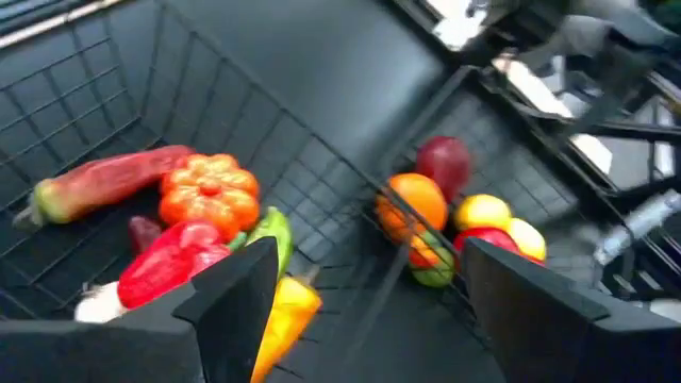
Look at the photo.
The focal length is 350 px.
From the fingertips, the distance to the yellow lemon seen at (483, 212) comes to 34.2 cm.
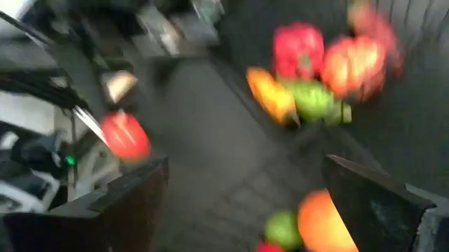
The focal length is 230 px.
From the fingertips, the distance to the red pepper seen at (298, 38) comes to 26.8 cm.
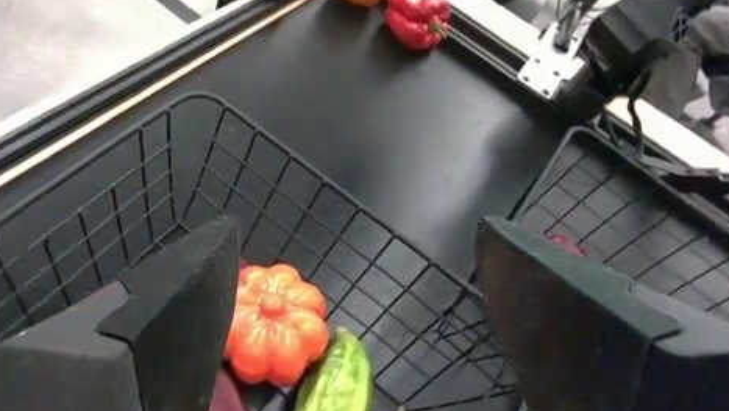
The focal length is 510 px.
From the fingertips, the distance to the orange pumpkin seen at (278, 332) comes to 23.7 cm.
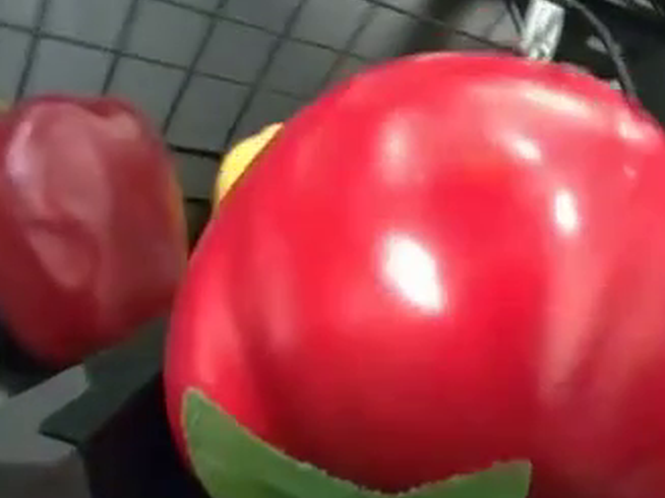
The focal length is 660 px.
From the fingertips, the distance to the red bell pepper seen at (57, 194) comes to 14.3 cm.
